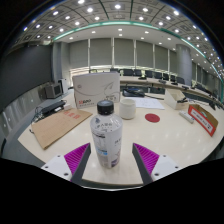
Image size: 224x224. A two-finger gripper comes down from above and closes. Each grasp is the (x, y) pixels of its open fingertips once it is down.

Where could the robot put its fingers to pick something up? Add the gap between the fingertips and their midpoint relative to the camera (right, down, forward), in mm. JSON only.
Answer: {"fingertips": [[89, 125], [123, 112]], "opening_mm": 78, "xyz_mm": [-8, 13, 163]}

